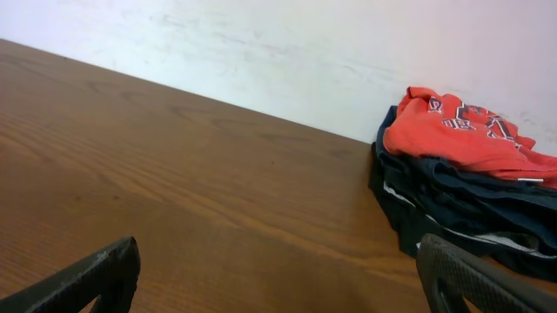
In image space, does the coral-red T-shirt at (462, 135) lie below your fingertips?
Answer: no
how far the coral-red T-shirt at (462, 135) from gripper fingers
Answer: 0.383 meters
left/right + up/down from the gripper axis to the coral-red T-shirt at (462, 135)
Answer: right 0.249 meters, then down 0.061 meters
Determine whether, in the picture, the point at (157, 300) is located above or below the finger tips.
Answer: below
